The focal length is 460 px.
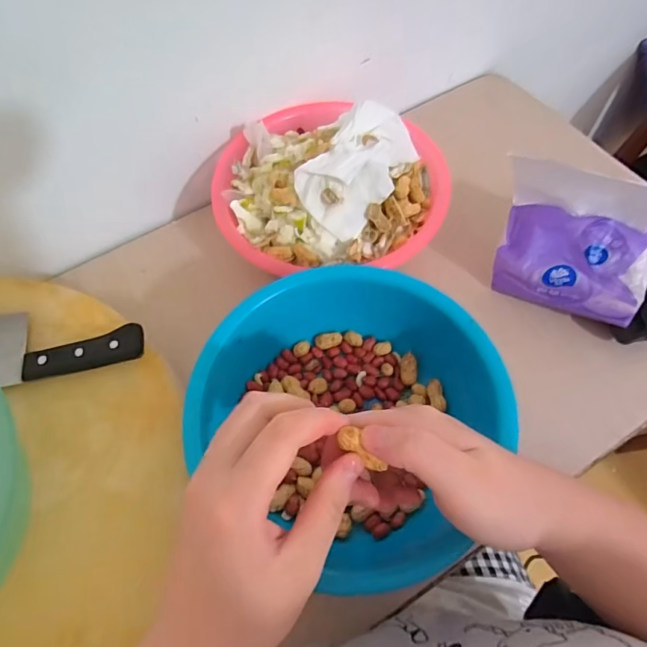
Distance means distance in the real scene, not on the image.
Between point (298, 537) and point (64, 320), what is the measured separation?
31.7cm

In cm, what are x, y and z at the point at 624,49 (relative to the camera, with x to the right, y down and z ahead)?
(54.0, -49.2, 82.5)

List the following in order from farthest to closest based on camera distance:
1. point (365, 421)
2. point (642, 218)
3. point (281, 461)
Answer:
point (642, 218)
point (365, 421)
point (281, 461)

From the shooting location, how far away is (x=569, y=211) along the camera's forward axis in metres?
0.41

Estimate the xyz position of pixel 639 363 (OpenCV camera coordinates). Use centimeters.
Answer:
(29.3, 3.7, 42.6)

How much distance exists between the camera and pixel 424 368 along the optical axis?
1.307 feet

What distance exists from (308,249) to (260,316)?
83mm

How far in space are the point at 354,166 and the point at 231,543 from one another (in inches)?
12.82

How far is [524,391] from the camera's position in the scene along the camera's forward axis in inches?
17.58

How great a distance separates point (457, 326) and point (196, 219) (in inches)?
12.90

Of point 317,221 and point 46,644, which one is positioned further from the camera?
point 317,221

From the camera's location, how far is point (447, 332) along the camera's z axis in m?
0.36

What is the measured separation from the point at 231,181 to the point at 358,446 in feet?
1.05

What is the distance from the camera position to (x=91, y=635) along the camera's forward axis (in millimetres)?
298

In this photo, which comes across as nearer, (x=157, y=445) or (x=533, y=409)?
(x=157, y=445)

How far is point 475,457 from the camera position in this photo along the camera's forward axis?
0.21 metres

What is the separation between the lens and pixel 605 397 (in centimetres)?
41.8

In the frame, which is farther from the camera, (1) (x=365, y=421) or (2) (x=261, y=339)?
(2) (x=261, y=339)

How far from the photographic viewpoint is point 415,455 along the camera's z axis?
20.5cm

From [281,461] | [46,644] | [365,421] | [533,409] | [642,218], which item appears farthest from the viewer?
[533,409]

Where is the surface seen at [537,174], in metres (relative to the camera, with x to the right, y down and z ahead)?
(0.179, -0.125, 0.385)

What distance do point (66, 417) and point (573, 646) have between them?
366 millimetres

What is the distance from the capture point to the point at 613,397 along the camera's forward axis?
416 mm
